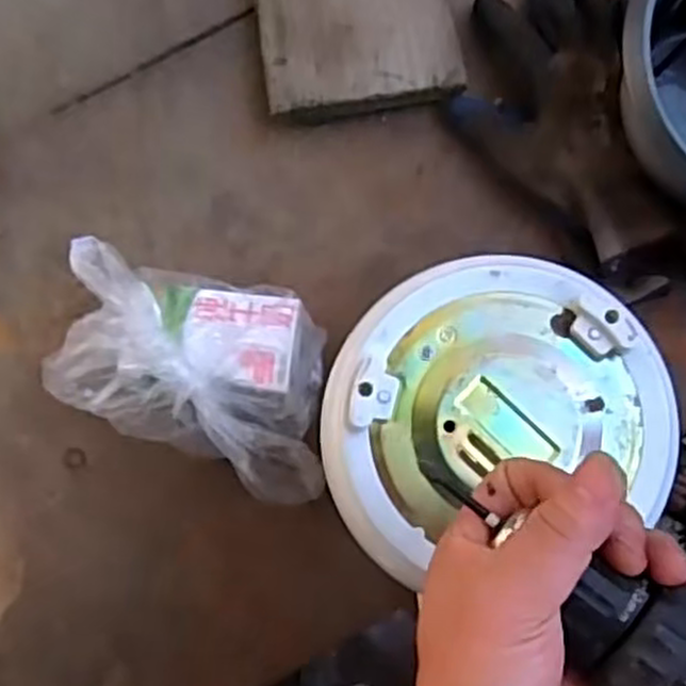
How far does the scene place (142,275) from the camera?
548 millimetres

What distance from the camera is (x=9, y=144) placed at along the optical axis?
2.001 ft

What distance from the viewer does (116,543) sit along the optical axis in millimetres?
560

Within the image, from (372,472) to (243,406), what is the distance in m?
0.13

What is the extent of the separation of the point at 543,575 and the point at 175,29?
0.51 m

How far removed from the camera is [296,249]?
59.7cm

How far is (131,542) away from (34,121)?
0.30 m

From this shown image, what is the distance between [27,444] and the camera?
57.0 centimetres

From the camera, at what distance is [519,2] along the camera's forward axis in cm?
63.0

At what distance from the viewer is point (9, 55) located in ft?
2.04

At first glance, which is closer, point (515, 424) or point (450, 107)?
point (515, 424)

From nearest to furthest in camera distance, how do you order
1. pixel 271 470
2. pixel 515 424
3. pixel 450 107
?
pixel 515 424
pixel 271 470
pixel 450 107

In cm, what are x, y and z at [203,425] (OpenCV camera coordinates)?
(-8.4, 5.3, 51.9)

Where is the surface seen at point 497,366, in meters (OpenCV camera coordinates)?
(0.079, 0.013, 0.419)

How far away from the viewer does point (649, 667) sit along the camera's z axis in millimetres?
255

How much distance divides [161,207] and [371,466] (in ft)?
0.92

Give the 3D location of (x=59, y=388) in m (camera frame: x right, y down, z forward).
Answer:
(-0.169, 0.030, 0.517)

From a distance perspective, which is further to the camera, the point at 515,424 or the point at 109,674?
the point at 109,674

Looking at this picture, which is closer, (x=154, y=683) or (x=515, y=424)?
(x=515, y=424)

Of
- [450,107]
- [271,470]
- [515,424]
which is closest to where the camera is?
[515,424]

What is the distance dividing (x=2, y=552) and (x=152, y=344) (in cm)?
18.2

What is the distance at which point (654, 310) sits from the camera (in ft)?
1.91

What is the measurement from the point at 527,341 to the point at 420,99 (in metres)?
0.24
